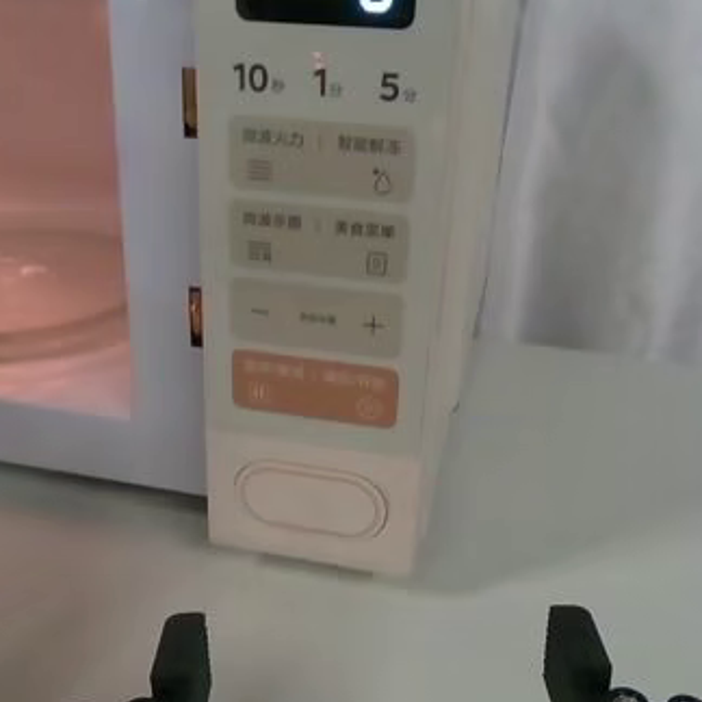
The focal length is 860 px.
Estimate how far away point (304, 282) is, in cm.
28.1
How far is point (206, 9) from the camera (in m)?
0.25
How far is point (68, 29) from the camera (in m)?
0.60
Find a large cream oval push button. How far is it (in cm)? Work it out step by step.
Position in the image: (291, 497)
Edges: (240, 488), (385, 510)
Apparent span = √((385 − 240)² + (510 − 488)²) = 147 px
True span ≈ 5.5 cm
Depth = focal length × true span ÷ apparent span = 860 × 5.5 ÷ 147 = 32.2 cm
